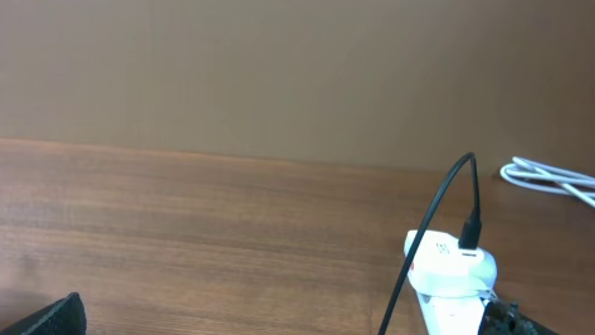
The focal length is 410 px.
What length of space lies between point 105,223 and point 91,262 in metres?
0.071

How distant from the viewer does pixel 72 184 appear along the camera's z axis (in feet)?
1.724

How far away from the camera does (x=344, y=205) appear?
0.534 metres

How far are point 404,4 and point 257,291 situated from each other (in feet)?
1.399

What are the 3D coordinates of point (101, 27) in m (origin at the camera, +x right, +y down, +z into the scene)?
(-0.281, -0.201, 0.573)

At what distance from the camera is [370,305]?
1.219 feet

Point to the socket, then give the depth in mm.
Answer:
[450,283], 344 mm

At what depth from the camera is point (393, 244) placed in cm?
46.2

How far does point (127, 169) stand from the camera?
57.7 cm

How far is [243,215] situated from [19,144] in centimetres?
40.7

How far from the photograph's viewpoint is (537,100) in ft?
2.025

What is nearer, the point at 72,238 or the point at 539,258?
the point at 72,238

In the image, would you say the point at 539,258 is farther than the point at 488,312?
Yes

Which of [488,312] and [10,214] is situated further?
[10,214]

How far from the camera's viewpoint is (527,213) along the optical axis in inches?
22.16

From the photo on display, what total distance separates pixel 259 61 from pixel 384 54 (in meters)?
0.179

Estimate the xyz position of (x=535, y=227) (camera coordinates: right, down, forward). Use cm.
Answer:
(30.4, 7.6, 52.9)

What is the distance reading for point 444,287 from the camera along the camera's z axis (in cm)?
34.5
